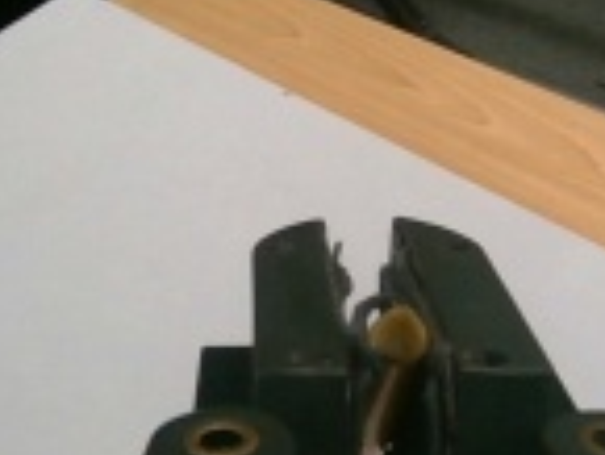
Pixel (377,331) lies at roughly 9.2 centimeters from the camera.
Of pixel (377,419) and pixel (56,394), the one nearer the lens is pixel (377,419).
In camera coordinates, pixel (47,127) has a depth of 50.8 centimeters.
